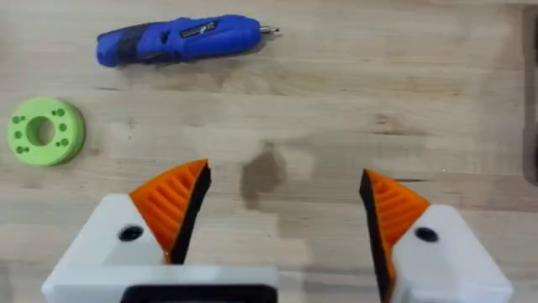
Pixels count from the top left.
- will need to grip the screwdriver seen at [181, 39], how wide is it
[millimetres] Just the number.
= 53
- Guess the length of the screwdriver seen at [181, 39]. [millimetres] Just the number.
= 229
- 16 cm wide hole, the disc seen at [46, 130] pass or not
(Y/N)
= Y
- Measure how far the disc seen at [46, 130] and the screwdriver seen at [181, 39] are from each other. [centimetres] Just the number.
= 21.9
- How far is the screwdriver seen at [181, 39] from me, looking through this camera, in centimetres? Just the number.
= 36.9
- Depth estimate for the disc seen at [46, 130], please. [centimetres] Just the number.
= 40.4
